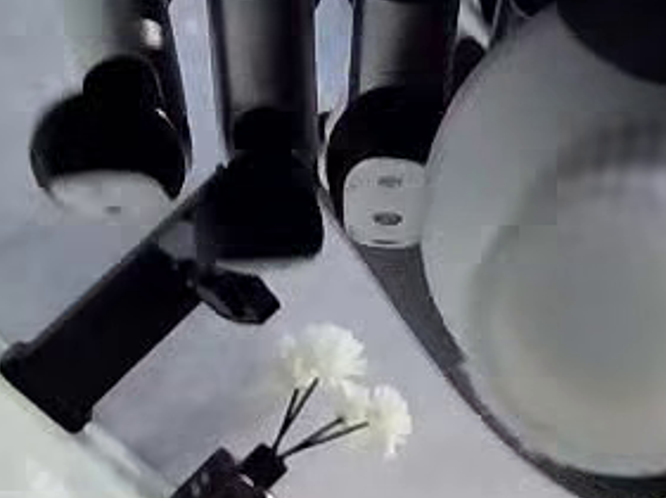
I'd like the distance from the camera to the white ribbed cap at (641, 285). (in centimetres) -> Approximately 6.2 cm
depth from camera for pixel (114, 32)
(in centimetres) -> Approximately 11.4 cm
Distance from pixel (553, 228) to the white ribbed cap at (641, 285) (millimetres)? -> Approximately 11 mm
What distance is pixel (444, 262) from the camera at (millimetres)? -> Approximately 83 mm
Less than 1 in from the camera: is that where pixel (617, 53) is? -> No
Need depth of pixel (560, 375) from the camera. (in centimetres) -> Approximately 7.6 cm
